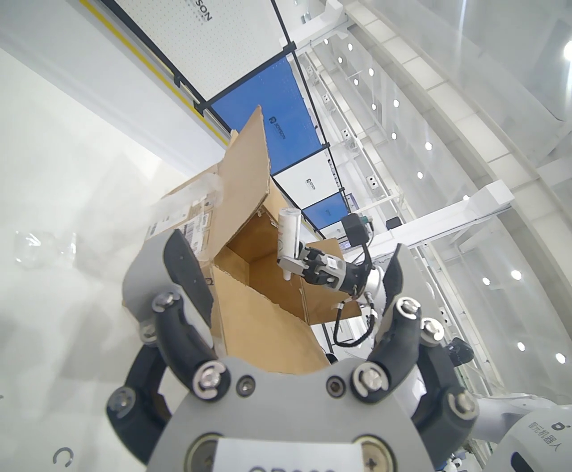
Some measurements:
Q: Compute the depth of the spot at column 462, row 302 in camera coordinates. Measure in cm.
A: ~559.3 cm.
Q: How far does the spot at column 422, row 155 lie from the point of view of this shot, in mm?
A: ~5444 mm.
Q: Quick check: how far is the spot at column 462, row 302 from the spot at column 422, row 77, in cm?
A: ~580.3 cm.
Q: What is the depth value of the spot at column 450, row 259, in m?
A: ~6.046 m.
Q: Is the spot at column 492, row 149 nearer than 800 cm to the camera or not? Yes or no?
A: Yes.
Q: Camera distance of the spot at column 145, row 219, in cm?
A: ~37.7 cm.
